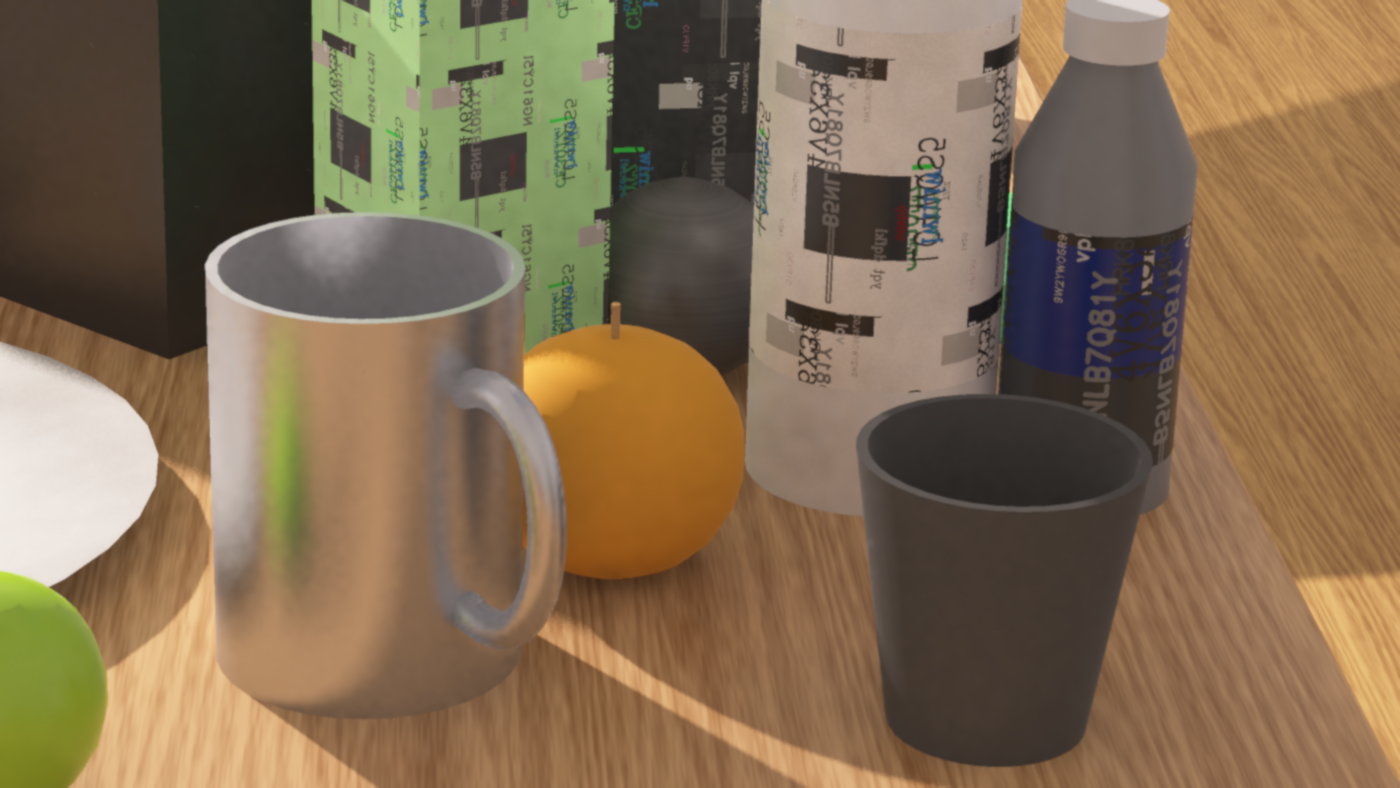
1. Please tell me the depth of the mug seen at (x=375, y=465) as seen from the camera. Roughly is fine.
88 centimetres
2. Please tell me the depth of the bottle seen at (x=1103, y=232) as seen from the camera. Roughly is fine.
101 centimetres
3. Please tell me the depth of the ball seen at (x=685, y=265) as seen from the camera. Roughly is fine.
109 centimetres
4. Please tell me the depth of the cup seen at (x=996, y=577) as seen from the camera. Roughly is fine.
87 centimetres
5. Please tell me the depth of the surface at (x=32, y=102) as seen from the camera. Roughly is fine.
114 centimetres
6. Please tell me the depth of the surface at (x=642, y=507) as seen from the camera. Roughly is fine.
96 centimetres
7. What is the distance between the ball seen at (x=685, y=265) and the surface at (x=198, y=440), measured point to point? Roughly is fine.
16 centimetres
